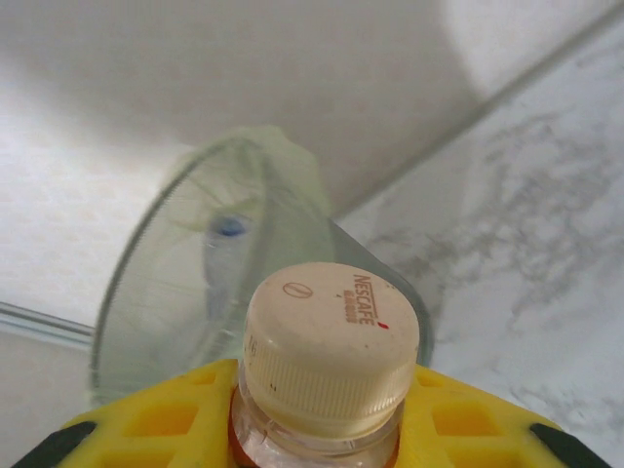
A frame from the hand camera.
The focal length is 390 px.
Prompt: I'm about to grab the white cap. How wide is it?
(a) 2.9cm
(b) 0.9cm
(c) 5.4cm
(d) 1.6cm
Response: (a) 2.9cm

